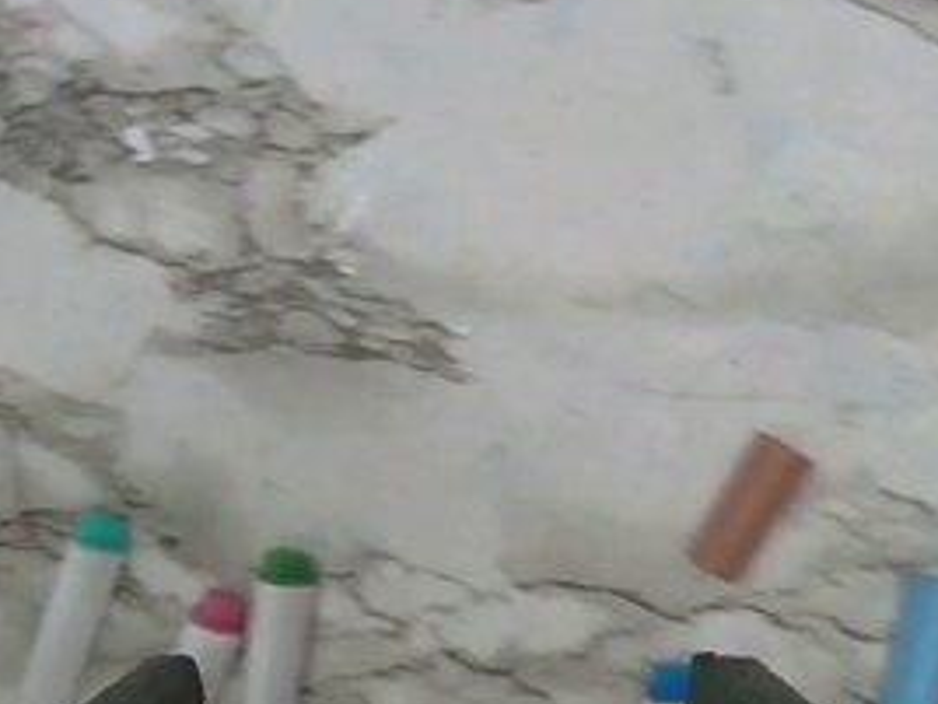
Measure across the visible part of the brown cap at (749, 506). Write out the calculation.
Physical span ≈ 3.0 cm
Opposite edges: (710, 573), (785, 447)
Apparent span = √((785 − 710)² + (573 − 447)²) = 147 px
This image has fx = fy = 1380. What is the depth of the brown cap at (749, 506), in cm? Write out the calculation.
Depth = focal length × physical span / apparent span = 1380 × 3.0 / 147 = 28.2 cm
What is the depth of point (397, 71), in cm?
29.7
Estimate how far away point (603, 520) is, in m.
0.29
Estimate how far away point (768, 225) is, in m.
0.28
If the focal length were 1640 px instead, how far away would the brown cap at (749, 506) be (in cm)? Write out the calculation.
Depth = focal length × physical span / apparent span = 1640 × 3.0 / 147 = 33.5 cm
